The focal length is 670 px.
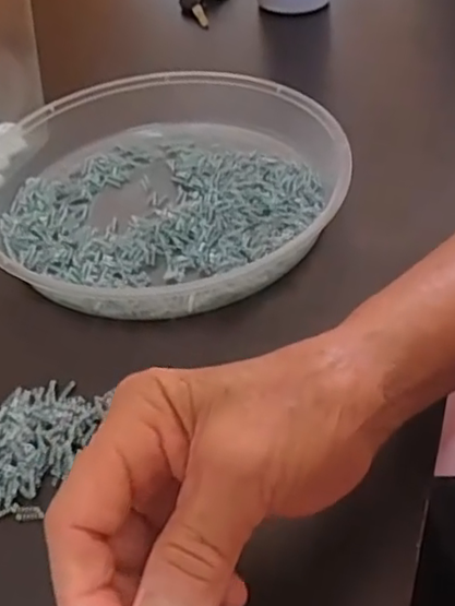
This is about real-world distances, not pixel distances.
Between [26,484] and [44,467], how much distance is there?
0.01m

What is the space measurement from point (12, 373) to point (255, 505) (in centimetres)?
21.8

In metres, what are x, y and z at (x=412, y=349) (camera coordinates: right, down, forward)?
(0.067, 0.017, 0.237)

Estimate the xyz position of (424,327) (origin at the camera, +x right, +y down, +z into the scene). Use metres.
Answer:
(0.073, 0.009, 0.243)

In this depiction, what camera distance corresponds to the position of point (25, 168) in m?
0.50

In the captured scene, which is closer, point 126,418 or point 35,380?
point 126,418

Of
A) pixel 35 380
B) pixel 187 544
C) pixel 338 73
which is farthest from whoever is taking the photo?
pixel 338 73

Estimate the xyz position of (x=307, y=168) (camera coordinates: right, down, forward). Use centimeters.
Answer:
(5.6, -9.3, 45.8)

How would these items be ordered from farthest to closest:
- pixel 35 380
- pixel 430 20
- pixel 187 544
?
pixel 430 20, pixel 35 380, pixel 187 544

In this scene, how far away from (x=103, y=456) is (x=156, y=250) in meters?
0.23

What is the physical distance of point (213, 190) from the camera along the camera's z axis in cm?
44.8

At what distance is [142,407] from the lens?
0.694 feet

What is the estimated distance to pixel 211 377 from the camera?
21.4cm

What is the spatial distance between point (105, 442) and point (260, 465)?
4.8 centimetres

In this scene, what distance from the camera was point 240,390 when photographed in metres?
0.21

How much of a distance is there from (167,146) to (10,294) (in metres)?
0.17

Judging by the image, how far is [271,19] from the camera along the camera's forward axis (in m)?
0.69

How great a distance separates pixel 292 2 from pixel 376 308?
1.671 feet

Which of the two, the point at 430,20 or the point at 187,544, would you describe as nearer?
the point at 187,544

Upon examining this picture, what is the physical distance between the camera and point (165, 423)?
0.687ft

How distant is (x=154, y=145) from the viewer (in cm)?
50.6

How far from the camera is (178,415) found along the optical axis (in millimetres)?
210
